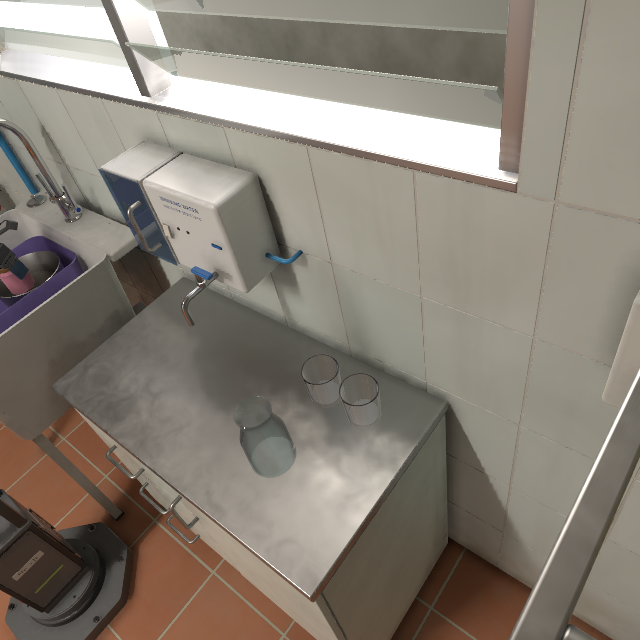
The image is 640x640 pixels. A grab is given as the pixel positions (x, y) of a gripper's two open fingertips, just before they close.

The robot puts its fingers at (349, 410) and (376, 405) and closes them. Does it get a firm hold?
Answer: No

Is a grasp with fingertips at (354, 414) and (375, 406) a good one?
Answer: No

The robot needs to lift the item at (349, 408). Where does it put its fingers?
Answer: [[343, 417], [386, 403]]

